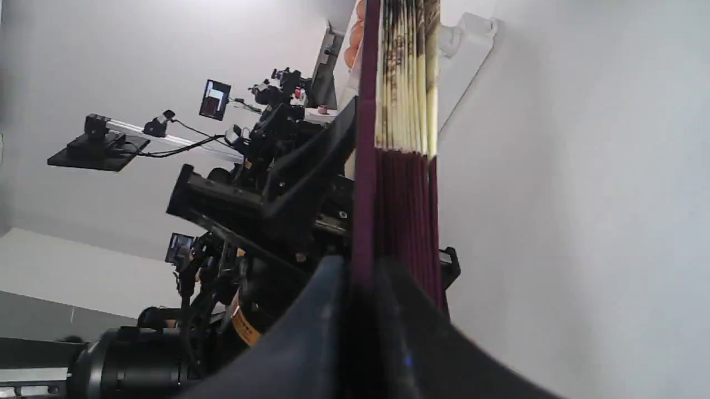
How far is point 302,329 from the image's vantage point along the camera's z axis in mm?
81

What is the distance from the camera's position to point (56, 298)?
13.462ft

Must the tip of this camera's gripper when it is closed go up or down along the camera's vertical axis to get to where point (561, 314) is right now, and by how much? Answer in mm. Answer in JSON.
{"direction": "down", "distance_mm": 61}

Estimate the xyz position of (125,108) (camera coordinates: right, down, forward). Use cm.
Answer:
(-174.2, -47.2, 374.4)

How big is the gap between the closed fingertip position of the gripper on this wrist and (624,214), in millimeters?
231

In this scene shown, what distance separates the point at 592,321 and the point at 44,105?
4.288m

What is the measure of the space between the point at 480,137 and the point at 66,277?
4.622 metres

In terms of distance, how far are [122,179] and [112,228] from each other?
0.525 metres

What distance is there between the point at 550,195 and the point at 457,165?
191 millimetres

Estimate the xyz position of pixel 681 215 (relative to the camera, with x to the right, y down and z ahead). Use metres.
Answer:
(0.161, 0.021, 0.256)

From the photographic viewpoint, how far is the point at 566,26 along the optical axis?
416 millimetres

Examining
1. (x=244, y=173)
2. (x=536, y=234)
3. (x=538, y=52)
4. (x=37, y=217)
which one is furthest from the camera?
(x=37, y=217)

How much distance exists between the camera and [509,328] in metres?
0.375

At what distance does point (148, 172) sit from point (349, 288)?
4.248 m

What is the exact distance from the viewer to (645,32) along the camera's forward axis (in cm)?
31.9

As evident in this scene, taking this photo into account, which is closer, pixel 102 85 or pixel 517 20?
pixel 517 20

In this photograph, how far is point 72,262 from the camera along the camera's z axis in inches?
171.45

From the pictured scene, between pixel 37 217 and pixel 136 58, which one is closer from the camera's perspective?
pixel 136 58

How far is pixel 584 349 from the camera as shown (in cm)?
29.6

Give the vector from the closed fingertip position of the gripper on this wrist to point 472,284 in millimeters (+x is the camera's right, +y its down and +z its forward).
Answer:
(99, 69, 328)

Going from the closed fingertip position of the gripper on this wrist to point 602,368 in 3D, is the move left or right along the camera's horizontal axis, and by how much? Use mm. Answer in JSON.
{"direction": "right", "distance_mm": 132}

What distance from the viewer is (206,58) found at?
3608mm

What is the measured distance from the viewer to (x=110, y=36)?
11.618 ft

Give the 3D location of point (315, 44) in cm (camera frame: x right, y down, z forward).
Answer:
(-33.2, -93.0, 364.0)

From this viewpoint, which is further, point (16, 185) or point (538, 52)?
point (16, 185)

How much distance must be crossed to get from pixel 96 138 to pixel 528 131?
129.4cm

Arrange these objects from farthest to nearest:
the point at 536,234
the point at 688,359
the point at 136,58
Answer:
1. the point at 136,58
2. the point at 536,234
3. the point at 688,359
